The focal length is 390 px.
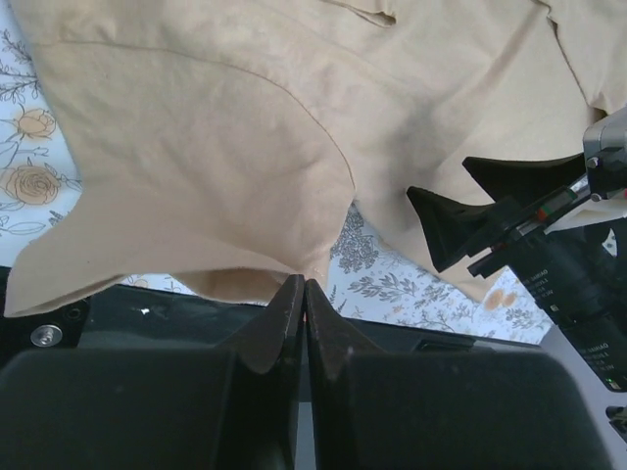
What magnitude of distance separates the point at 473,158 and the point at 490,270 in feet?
0.388

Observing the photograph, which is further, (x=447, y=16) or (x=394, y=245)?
(x=394, y=245)

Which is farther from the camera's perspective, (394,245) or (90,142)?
(394,245)

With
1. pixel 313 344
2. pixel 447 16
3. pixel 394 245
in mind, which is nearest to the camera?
pixel 313 344

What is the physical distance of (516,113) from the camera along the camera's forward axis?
41.2 centimetres

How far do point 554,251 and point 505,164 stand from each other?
0.332ft

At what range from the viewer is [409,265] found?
44.2 cm

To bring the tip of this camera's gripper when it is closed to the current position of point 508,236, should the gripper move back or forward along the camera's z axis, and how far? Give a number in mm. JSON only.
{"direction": "forward", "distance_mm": 100}

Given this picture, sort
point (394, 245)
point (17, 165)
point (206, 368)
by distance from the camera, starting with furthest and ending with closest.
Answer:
point (394, 245), point (17, 165), point (206, 368)

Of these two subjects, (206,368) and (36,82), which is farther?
(36,82)

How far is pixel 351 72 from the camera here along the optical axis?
30.3 centimetres

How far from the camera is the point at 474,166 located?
13.95 inches

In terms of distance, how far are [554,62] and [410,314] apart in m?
0.324

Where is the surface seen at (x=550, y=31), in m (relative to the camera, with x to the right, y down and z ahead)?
(0.247, -0.209, 0.384)

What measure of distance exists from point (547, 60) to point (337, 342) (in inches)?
17.81

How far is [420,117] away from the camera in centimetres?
35.6

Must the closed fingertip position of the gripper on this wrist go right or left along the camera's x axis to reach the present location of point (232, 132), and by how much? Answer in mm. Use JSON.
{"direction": "left", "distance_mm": 52}

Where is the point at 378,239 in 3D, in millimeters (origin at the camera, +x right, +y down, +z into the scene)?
(76, 1, 401)

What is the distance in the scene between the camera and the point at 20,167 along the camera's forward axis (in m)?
0.236

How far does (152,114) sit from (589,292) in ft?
1.008

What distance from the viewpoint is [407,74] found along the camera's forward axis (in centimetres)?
32.9

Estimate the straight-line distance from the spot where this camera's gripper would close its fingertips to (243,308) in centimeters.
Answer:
22.7

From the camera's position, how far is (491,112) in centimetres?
39.5

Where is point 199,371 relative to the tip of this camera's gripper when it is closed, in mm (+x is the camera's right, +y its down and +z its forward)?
(-8, -7, -117)

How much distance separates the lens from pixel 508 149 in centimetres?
43.2

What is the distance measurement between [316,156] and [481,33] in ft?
0.647

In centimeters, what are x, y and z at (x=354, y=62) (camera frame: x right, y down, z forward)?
(3.8, -13.9, 30.0)
